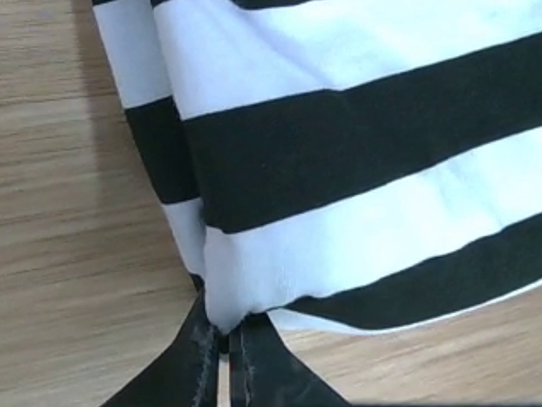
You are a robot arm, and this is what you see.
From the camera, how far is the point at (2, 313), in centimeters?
13.8 centimeters

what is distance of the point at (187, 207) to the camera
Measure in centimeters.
13.7 centimeters

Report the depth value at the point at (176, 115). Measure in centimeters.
13.0 centimeters

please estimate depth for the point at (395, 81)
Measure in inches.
5.6 inches

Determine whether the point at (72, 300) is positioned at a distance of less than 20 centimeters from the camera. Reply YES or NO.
YES

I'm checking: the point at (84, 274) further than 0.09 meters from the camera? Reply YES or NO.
YES

